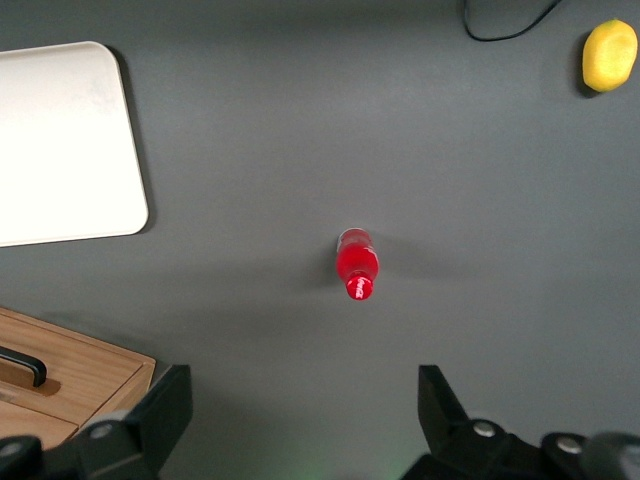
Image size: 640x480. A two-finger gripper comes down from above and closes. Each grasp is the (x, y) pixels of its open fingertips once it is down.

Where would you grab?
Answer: [[332, 272], [385, 277]]

